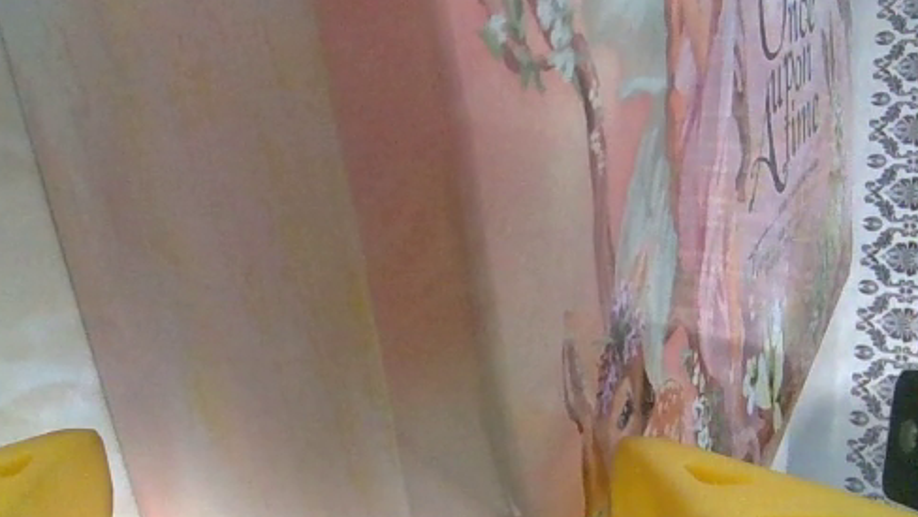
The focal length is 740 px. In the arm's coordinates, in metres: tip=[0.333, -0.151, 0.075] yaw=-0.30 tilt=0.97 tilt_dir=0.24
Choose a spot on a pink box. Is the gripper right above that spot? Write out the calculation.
Pink box: pixel (431, 59)
Going straight down, the gripper lands at: (292, 451)
Error right in the image ≈ -0.021 m, ignoring height (the point only appears right of the landing spot because of the viewpoint)
Error up in the image ≈ 0.047 m
Image right, in the arm's axes = (cos(yaw), sin(yaw)) = (cos(-0.30), sin(-0.30)) = (0.955, -0.296)
Image up, in the arm's axes = (-sin(yaw), cos(yaw)) = (0.296, 0.955)
Move = error right × image right + error up × image up = -0.021 × (0.955, -0.296) + 0.047 × (0.296, 0.955) = (-0.006, 0.051) m
New position = tip + move = (0.333, -0.151) + (-0.006, 0.051) = (0.327, -0.100) m
Length of the move = √((-0.006)² + 0.051²) = 0.051 m
Lined up (within 0.02 m)? 0.051 ≥ 0.02, so no
